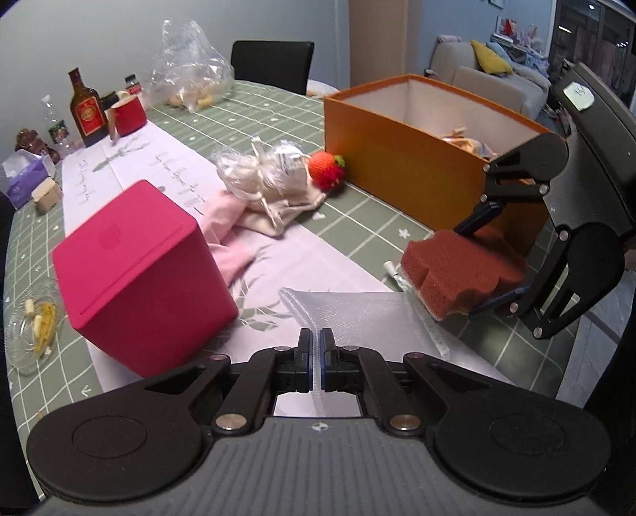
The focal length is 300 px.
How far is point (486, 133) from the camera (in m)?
0.382
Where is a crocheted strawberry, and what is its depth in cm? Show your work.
Pixel: (328, 169)
Endpoints: (325, 151), (327, 192)
Span in pixels = √((327 - 325)² + (192 - 151)²) = 41 px
Real span ≈ 5.4 cm
Distance = focal length × real span / span in pixels = 300 × 5.4 / 41 = 39.5 cm
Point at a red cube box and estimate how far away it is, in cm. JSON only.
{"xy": [139, 274], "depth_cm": 16.5}
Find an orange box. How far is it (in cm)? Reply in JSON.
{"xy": [398, 159], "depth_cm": 31.2}
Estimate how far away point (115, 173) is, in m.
0.486
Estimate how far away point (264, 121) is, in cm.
55.2
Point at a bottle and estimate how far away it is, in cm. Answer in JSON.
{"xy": [86, 109], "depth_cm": 55.2}
